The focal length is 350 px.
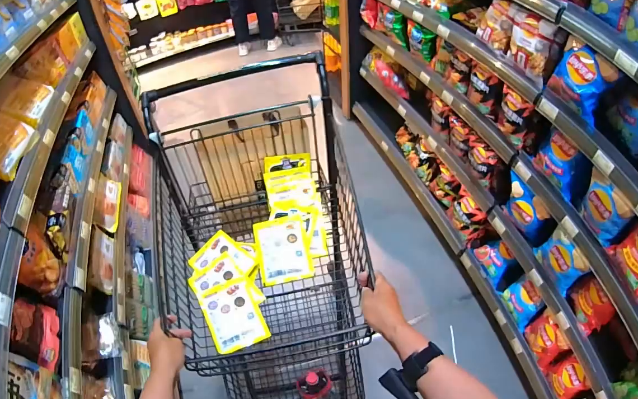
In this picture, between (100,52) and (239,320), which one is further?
(100,52)

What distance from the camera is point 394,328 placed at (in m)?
0.465

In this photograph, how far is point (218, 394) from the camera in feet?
4.027

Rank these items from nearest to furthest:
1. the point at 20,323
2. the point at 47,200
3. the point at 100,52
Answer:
the point at 20,323
the point at 47,200
the point at 100,52

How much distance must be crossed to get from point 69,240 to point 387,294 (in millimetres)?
902

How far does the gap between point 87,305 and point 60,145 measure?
2.162 feet

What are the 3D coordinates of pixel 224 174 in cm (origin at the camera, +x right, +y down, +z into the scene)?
(-25.0, -6.6, 89.1)

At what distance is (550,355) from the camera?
37.59 inches

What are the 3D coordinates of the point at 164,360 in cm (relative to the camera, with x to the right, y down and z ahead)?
(-22.6, 24.2, 43.6)

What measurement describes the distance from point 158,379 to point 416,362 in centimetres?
36.4

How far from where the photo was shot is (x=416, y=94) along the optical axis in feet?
6.409

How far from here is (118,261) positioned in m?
1.166

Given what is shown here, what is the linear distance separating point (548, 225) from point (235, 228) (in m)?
1.038

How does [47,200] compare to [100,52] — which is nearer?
[47,200]

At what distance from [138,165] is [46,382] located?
1395 mm

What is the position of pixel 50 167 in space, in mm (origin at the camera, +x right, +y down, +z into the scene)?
(-997, -129, 998)

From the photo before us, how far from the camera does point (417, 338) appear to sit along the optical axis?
447 mm

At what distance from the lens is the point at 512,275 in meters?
1.263

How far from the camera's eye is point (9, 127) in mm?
706

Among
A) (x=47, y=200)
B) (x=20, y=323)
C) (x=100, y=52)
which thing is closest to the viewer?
(x=20, y=323)

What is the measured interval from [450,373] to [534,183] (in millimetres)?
896

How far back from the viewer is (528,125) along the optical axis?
3.289 feet
